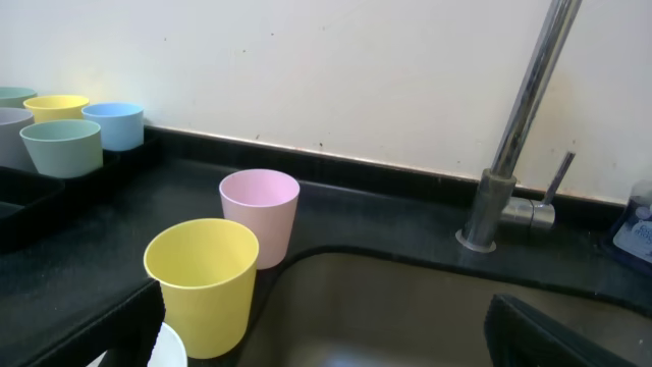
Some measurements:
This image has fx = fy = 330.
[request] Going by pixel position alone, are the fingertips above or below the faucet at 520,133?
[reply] The fingertips appear below the faucet at 520,133 in the image.
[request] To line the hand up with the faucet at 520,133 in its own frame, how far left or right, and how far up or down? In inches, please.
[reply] You'd move 8.0 inches right and 1.6 inches down.
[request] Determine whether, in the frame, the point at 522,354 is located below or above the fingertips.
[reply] In the frame, the point at 522,354 is below the fingertips.
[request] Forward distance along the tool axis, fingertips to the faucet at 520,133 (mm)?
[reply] The faucet at 520,133 is 272 millimeters ahead.
